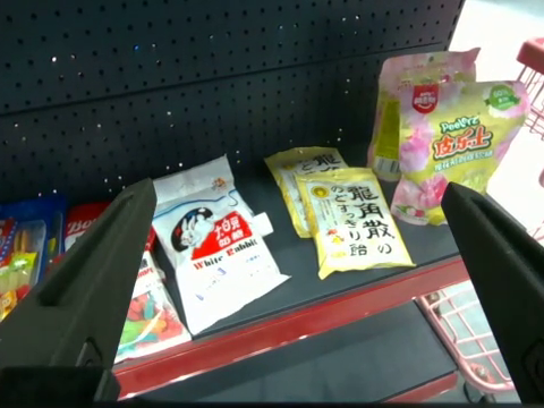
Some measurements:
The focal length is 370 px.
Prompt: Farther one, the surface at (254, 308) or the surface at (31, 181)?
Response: surface at (31, 181)

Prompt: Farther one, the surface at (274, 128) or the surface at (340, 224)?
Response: surface at (274, 128)

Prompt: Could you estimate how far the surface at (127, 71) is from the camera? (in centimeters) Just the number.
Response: 50

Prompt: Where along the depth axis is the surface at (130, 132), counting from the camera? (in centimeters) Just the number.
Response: 55

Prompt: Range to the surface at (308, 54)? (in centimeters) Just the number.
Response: 57

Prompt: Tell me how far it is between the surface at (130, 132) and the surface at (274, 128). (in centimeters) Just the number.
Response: 23

